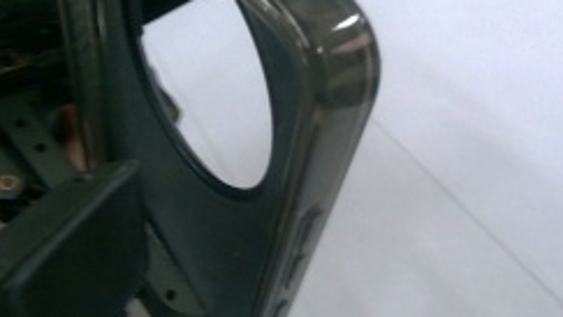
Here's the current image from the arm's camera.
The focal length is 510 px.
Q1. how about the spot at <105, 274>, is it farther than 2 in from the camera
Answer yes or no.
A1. yes

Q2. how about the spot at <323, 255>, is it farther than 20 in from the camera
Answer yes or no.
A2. no

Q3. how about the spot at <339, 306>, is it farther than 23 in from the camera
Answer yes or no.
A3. no

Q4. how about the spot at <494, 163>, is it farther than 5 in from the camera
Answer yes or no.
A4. yes

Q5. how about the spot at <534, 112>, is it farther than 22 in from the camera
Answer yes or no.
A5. no

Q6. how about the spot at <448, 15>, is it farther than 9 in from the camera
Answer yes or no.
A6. yes

